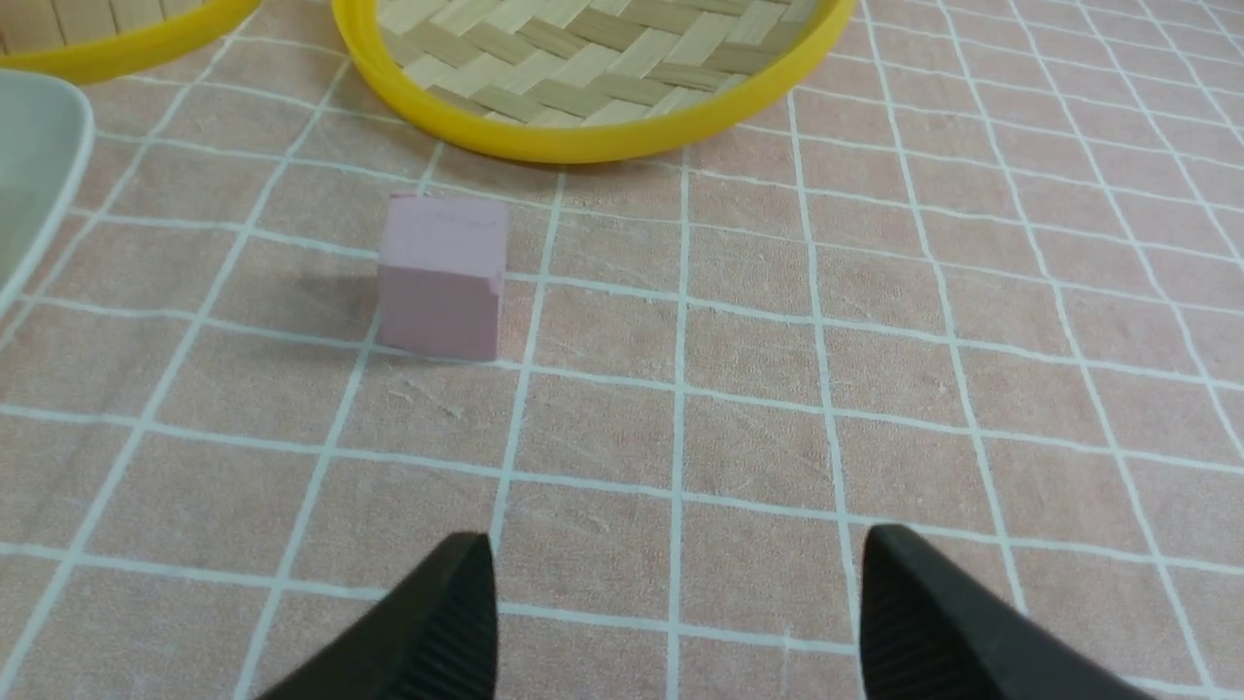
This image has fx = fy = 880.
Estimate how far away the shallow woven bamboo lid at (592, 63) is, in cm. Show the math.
Real size: about 15.3 cm
Opposite edges: (397, 63), (770, 63)
Apparent size = 770 - 397 = 373 px
Distance from the camera = focal length * real size / apparent size = 880 * 15.3 / 373 = 36.1 cm
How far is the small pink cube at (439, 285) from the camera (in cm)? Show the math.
Real size: about 4.8 cm
Opposite edges: (434, 356), (447, 197)
Apparent size = sqrt((447 - 434)^2 + (356 - 197)^2) = 160 px
Distance from the camera = focal length * real size / apparent size = 880 * 4.8 / 160 = 26.4 cm
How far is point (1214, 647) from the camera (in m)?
0.241
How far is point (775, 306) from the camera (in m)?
0.308
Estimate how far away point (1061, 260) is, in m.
0.351
